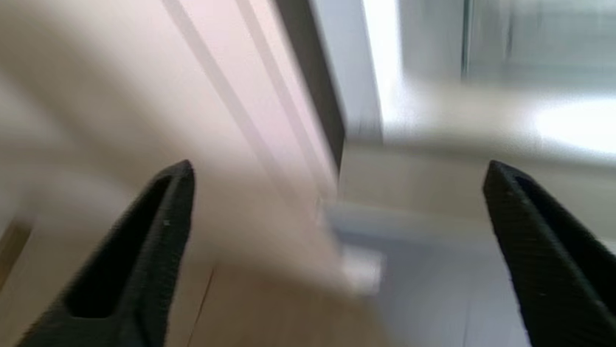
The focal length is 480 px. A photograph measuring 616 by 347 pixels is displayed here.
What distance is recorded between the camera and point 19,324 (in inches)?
48.42

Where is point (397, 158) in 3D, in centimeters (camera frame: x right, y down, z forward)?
(6.6, -1.2, 35.7)

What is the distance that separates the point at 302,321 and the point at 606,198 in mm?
878

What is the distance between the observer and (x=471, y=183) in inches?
13.25

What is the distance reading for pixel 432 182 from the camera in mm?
343

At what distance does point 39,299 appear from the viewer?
125.2 centimetres

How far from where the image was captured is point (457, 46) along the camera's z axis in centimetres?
27.8

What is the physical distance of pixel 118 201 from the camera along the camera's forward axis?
769 mm

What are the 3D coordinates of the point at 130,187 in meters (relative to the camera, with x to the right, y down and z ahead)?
(-0.252, 0.019, 0.672)

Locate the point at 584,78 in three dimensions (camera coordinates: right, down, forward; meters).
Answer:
(0.158, -0.054, 0.275)

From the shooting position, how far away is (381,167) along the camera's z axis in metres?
0.357

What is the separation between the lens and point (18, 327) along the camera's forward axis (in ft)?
4.021

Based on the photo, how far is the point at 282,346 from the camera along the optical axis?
1.081 metres
